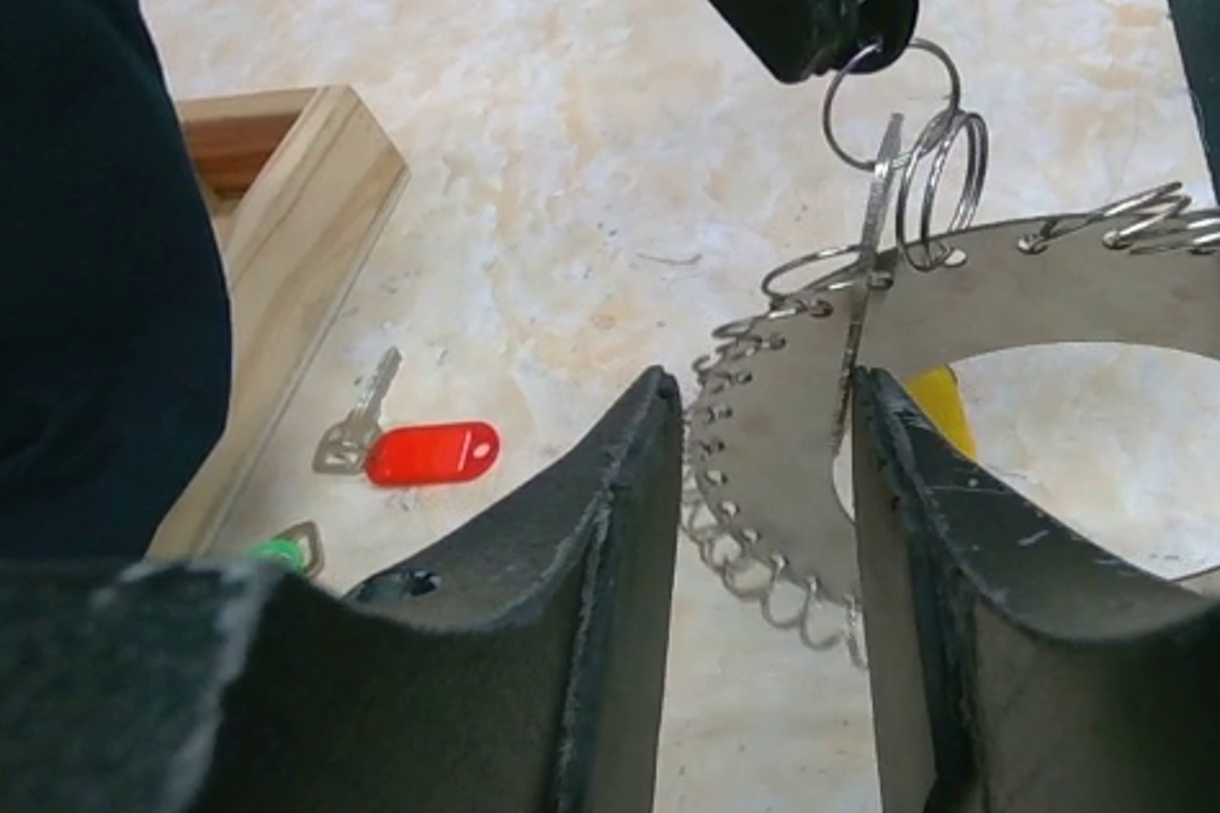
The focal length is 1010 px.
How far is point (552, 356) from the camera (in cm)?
35.8
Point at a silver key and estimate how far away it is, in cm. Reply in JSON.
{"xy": [341, 456], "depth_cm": 34.9}
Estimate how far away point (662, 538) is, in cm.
11.5
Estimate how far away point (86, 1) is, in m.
0.250
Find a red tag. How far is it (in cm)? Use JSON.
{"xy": [436, 451], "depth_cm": 33.8}
